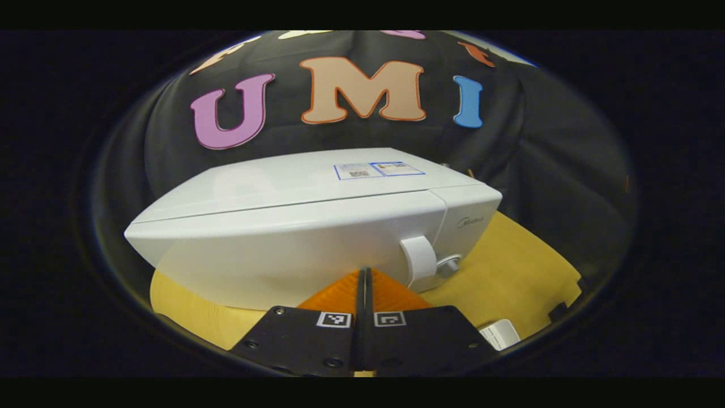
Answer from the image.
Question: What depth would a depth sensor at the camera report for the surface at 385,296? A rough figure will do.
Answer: Somewhere near 0.10m.

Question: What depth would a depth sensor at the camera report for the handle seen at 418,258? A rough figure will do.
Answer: Somewhere near 0.13m.

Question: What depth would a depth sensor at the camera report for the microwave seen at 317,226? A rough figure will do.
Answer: Somewhere near 0.11m.

